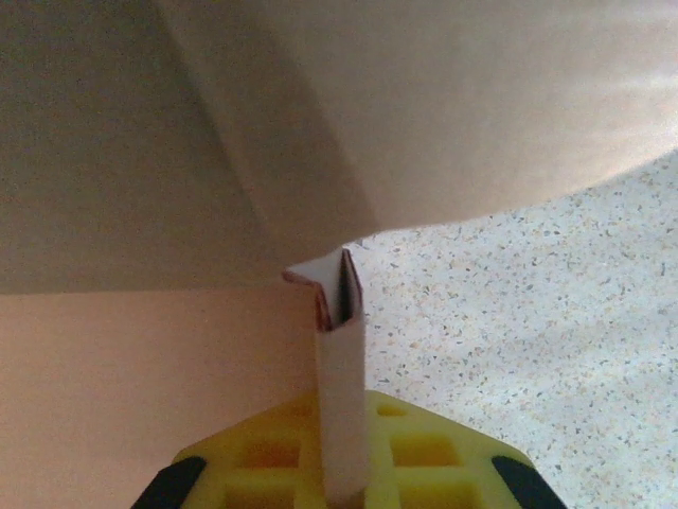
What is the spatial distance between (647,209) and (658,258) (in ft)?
0.10

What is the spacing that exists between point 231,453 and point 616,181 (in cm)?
25.8

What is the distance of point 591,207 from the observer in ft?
0.77

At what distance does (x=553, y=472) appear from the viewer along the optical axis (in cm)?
22.8

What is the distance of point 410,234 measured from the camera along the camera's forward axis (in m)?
0.20

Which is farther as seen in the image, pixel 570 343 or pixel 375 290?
pixel 570 343

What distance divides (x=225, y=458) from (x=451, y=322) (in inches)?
6.49

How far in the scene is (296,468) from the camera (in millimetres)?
63

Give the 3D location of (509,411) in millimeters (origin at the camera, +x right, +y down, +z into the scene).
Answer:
(90, 82, 220)

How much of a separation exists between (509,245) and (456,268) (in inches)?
1.33

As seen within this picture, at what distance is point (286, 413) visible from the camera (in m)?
0.08

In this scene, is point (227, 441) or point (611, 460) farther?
point (611, 460)

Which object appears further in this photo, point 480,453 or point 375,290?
point 375,290

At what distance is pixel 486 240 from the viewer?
21.6 centimetres

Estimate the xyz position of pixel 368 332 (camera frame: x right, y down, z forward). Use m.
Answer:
(0.013, 0.035, 0.198)

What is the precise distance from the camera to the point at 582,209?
23.1 cm

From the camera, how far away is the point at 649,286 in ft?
0.80
